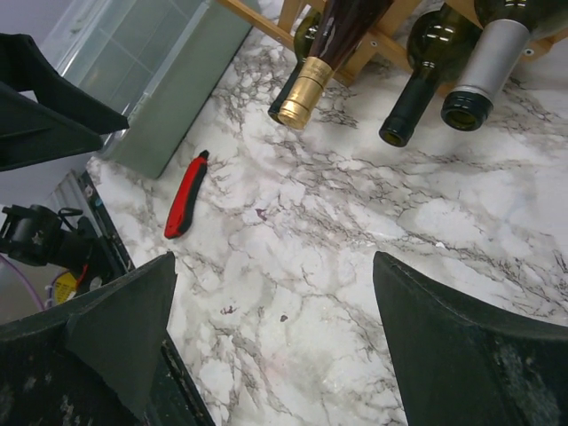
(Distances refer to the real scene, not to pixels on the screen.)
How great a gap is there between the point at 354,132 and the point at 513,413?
42.2cm

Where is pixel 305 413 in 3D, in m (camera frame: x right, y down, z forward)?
(0.019, 0.198, 0.347)

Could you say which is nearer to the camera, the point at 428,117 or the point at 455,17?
the point at 455,17

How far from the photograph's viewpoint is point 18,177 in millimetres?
771

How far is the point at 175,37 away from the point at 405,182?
43.7 cm

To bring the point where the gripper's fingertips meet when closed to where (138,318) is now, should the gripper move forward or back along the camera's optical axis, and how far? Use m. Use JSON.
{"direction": "back", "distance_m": 0.037}

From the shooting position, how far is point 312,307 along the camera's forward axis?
0.387 m

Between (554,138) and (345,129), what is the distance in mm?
227

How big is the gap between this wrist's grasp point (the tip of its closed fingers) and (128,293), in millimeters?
61

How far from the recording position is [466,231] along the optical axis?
33.9 cm

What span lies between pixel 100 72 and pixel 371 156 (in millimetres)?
405

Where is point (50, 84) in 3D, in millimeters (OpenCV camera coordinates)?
(-230, -127, 334)

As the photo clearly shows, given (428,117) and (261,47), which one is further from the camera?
(261,47)

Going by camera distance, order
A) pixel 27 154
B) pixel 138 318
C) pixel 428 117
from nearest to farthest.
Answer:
1. pixel 138 318
2. pixel 27 154
3. pixel 428 117

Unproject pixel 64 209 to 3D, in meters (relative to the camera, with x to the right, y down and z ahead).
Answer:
(-0.457, -0.012, 0.708)

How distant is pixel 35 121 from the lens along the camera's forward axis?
0.844ft

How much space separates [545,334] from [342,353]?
0.313 metres

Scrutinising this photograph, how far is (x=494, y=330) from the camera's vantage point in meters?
0.065

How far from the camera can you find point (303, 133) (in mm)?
499

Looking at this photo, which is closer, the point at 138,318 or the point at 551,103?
the point at 138,318

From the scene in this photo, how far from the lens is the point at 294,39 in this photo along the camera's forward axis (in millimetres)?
434

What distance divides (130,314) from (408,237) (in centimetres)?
31.4

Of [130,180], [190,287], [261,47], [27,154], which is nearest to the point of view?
[27,154]

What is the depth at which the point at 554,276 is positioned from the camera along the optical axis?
0.290 metres

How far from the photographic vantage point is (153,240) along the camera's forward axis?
1.886ft

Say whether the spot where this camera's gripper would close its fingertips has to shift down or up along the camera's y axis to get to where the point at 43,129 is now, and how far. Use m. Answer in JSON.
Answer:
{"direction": "up", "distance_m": 0.085}

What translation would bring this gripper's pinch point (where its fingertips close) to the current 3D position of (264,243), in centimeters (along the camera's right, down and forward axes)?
(-2.3, 1.7, 30.7)
